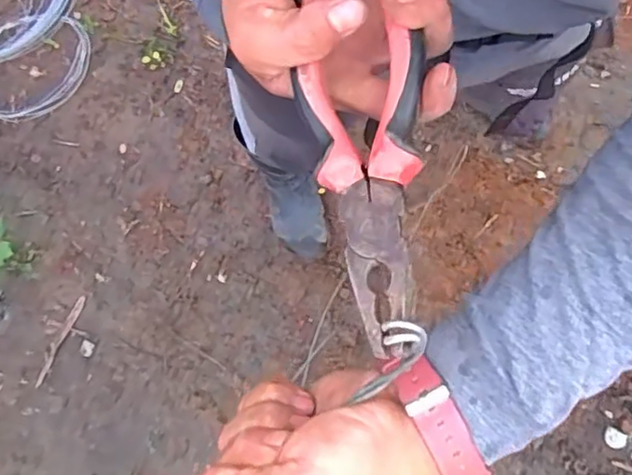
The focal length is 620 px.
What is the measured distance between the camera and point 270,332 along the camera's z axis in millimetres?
1331

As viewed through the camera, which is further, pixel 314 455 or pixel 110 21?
pixel 110 21

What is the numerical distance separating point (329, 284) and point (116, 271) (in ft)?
1.617

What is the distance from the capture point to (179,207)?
1.422m

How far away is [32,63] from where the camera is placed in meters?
1.556

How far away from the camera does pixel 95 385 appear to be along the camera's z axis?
54.19 inches

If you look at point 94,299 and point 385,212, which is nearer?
point 385,212

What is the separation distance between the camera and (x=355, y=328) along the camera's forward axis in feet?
4.259

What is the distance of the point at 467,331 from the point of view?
12.05 inches

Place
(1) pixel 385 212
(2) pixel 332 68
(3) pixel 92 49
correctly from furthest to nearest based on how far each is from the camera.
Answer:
(3) pixel 92 49 → (2) pixel 332 68 → (1) pixel 385 212

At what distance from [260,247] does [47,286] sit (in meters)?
0.505

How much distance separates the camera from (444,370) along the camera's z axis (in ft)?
0.977

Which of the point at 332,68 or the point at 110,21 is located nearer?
the point at 332,68

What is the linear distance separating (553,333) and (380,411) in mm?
84

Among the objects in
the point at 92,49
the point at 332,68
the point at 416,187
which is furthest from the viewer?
the point at 92,49

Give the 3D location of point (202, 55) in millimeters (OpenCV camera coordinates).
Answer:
(-284, -459, 1487)

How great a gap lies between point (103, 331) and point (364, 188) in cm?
124.9

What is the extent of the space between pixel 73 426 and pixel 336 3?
1.300 meters

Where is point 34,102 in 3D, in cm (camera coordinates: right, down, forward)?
(-70.7, -34.6, 151.7)

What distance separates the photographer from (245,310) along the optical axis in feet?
4.433

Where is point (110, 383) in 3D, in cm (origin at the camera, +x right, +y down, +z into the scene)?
(-43.3, 29.2, 137.1)

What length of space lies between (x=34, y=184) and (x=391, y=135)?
56.87 inches

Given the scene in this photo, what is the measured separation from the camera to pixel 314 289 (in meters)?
1.335
